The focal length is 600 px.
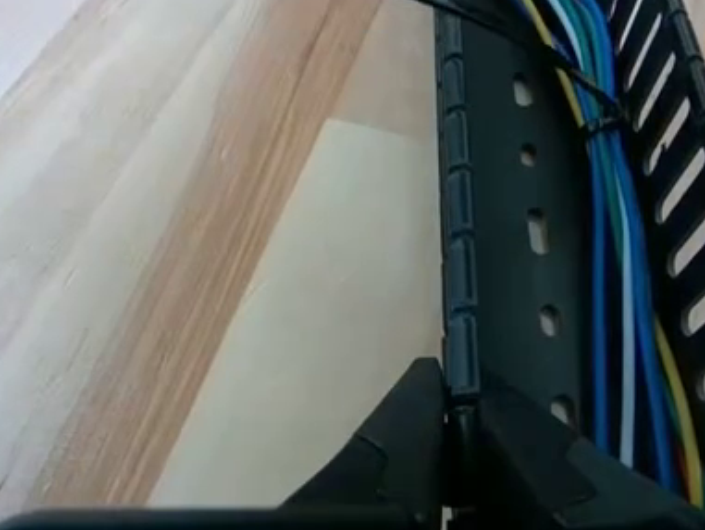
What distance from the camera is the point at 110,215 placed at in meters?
0.165

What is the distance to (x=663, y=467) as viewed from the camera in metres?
0.118

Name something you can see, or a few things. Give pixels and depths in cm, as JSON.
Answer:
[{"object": "black slotted plastic duct", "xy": [539, 258], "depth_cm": 14.5}, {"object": "pale wood table", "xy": [74, 219], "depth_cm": 16.4}]

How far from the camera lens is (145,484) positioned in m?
0.130

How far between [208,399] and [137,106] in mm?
95

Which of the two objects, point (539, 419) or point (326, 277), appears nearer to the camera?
point (539, 419)

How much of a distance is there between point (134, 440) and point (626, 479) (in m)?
0.108

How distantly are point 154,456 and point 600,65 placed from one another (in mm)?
154

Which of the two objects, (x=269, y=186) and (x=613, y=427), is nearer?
(x=613, y=427)

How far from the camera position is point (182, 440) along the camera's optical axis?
13.4cm

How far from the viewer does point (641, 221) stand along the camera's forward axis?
147 millimetres

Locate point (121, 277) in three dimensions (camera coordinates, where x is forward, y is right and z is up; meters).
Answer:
(0.155, -0.058, -0.003)

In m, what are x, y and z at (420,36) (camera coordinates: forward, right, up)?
(0.197, 0.023, 0.075)

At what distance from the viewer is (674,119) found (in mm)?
144

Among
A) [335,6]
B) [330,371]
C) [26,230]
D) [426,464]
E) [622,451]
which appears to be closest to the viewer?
[426,464]

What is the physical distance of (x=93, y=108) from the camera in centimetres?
18.4

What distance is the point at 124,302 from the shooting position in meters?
0.151

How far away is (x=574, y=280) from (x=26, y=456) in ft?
0.428
